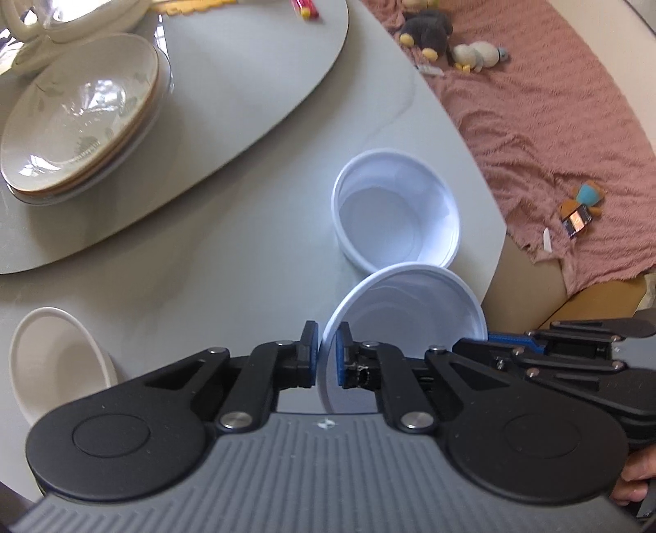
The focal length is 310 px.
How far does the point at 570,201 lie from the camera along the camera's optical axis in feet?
2.74

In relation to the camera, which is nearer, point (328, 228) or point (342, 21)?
point (328, 228)

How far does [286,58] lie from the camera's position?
0.941 feet

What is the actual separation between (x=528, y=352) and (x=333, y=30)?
399 millimetres

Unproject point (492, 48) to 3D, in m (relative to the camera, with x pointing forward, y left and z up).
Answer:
(0.880, -0.662, 0.845)

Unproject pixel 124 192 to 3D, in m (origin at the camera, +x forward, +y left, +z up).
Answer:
(0.218, 0.170, 0.058)

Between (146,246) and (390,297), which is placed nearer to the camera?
(390,297)

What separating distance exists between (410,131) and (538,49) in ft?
3.67

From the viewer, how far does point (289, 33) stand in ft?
0.98

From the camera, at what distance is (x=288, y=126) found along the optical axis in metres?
0.29

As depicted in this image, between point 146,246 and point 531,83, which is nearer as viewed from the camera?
point 146,246

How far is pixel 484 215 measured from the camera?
0.32 metres

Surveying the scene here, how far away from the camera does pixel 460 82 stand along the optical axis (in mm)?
886

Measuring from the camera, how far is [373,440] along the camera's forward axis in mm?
55

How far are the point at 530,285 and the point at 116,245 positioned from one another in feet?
3.15

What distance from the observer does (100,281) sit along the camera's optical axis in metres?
0.21

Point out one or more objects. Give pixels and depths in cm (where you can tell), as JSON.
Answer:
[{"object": "white plastic bowl", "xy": [414, 311], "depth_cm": 20.6}, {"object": "grey turntable", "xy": [245, 61], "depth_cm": 27.5}, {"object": "pink-covered sofa", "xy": [553, 102], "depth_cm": 82.2}, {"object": "cream bowl", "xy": [57, 361]}]

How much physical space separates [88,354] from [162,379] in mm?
200
